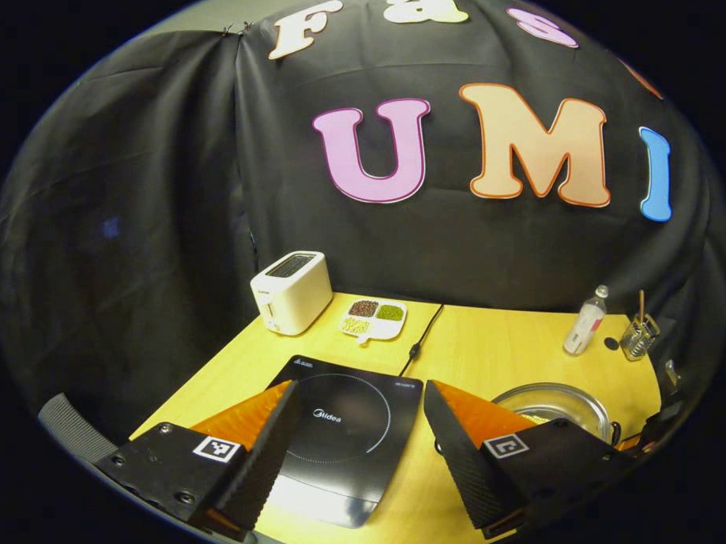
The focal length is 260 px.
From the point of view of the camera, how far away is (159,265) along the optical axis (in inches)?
18.84

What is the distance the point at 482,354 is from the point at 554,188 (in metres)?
0.429

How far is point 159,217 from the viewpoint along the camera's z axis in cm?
46.2

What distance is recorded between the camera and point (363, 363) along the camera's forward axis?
18.62 inches

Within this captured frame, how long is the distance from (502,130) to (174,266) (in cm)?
83.0

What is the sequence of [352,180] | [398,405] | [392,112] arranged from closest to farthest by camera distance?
[398,405], [392,112], [352,180]

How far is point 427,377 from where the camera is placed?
1.412ft

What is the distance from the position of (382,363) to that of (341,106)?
2.137 feet

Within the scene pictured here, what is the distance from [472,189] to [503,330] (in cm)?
36.4

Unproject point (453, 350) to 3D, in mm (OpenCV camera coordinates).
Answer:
(193, 187, 487)

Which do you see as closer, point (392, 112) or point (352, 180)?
point (392, 112)

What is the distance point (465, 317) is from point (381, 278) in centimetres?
23.9

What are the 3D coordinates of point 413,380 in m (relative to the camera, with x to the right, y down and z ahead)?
(0.084, 0.204, 0.377)

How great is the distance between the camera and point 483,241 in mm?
506

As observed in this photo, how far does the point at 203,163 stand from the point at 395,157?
522 millimetres

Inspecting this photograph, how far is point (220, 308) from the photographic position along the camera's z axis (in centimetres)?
66.8

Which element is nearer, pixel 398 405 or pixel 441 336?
pixel 398 405

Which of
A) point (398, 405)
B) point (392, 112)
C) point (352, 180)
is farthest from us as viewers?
point (352, 180)

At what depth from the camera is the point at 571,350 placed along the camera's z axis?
1.246 ft

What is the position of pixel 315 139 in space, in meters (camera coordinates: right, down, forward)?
(-0.117, -0.376, 0.542)

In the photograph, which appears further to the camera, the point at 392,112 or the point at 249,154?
the point at 249,154

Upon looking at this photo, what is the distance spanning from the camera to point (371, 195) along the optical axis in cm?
55.1

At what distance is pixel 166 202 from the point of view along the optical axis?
1.540ft
